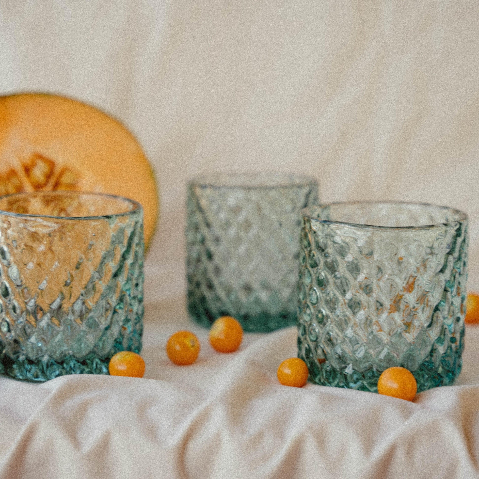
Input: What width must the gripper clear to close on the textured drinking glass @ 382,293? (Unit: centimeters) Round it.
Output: It's about 8cm across.
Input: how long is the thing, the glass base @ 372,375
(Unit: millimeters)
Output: 74mm, roughly.
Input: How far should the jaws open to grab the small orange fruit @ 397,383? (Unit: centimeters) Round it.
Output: About 2cm, judging by the image.
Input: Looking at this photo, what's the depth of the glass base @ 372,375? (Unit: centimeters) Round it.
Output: The glass base @ 372,375 sits about 48cm away.
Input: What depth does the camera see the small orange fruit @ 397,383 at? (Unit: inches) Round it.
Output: Roughly 18in from the viewpoint.
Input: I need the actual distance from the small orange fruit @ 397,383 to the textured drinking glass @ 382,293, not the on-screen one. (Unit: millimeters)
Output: They're about 43mm apart.
